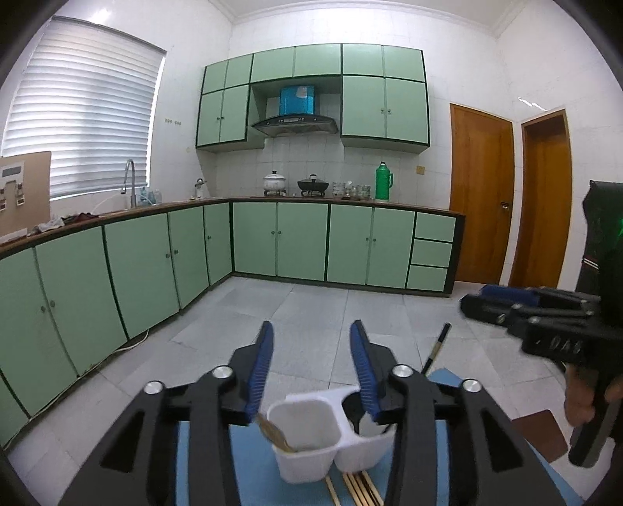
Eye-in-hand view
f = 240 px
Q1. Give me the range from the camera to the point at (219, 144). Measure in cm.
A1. 213

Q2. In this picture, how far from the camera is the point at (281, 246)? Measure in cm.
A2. 217

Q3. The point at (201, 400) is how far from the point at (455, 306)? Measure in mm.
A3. 2209

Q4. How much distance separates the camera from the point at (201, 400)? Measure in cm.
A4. 7

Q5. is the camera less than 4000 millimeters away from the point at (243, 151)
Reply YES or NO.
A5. YES

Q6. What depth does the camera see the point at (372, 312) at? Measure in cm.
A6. 175

